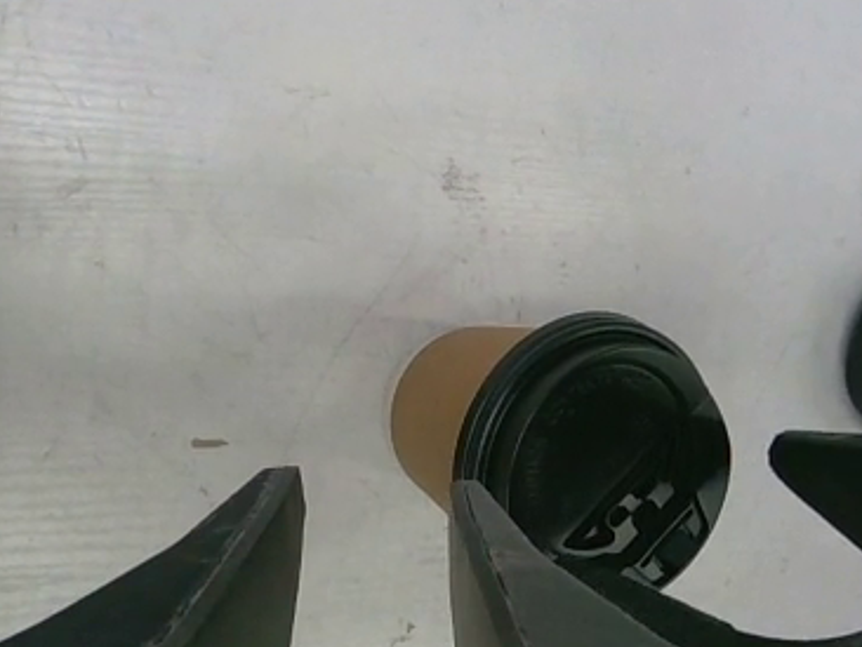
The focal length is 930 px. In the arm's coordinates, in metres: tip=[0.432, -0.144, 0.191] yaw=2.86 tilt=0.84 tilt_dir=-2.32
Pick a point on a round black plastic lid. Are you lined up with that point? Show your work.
Round black plastic lid: pixel (592, 431)
Where the gripper would land if it went straight down: (156, 367)
Offset right in the picture: about 0.100 m
Offset up in the picture: about -0.012 m
Picture right, in the arm's axes = (cos(yaw), sin(yaw)) = (cos(2.86), sin(2.86)) = (-0.961, 0.278)
Picture up, in the arm's axes = (-sin(yaw), cos(yaw)) = (-0.278, -0.961)
Move = offset right * picture right + offset up * picture up = 0.100 * (-0.961, 0.278) + (-0.012) * (-0.278, -0.961) = (-0.093, 0.039) m
Goal = tip + move = (0.432, -0.144) + (-0.093, 0.039) = (0.339, -0.105) m
Length of the move = sqrt((-0.093)^2 + 0.039^2) = 0.101 m
Lined up (within 0.02 m)? 0.101 >= 0.02, so no
